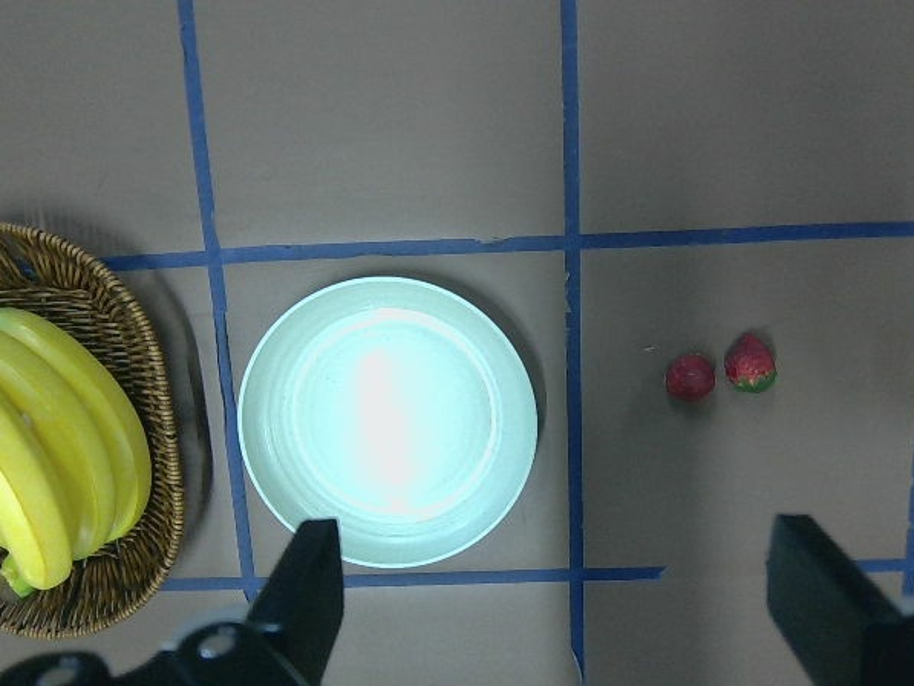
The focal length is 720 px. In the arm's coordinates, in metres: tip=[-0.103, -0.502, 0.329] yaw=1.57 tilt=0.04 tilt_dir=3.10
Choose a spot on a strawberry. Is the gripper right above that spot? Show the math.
Strawberry: at (750, 363)
Where the gripper would land: (530, 342)
Error right in the image ≈ 0.139 m
Error up in the image ≈ -0.013 m
Image right, in the arm's axes = (cos(yaw), sin(yaw)) = (cos(1.57), sin(1.57)) = (0.001, 1.000)
Image up, in the arm's axes = (-sin(yaw), cos(yaw)) = (-1.000, 0.001)
Move = error right * image right + error up * image up = 0.139 * (0.001, 1.000) + (-0.013) * (-1.000, 0.001) = (0.013, 0.139) m
Target = tip + move = (-0.103, -0.502) + (0.013, 0.139) = (-0.090, -0.363) m
Length of the move = sqrt(0.013^2 + 0.139^2) = 0.140 m
Lined up (within 0.02 m)? 0.140 >= 0.02, so no
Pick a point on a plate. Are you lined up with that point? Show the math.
Plate: at (389, 412)
Where the gripper would land: (530, 342)
Error right in the image ≈ -0.097 m
Error up in the image ≈ -0.046 m
Image right, in the arm's axes = (cos(yaw), sin(yaw)) = (cos(1.57), sin(1.57)) = (0.001, 1.000)
Image up, in the arm's axes = (-sin(yaw), cos(yaw)) = (-1.000, 0.001)
Move = error right * image right + error up * image up = -0.097 * (0.001, 1.000) + (-0.046) * (-1.000, 0.001) = (0.046, -0.097) m
Target = tip + move = (-0.103, -0.502) + (0.046, -0.097) = (-0.057, -0.599) m
Length of the move = sqrt(0.046^2 + (-0.097)^2) = 0.107 m
Lined up (within 0.02 m)? 0.107 >= 0.02, so no
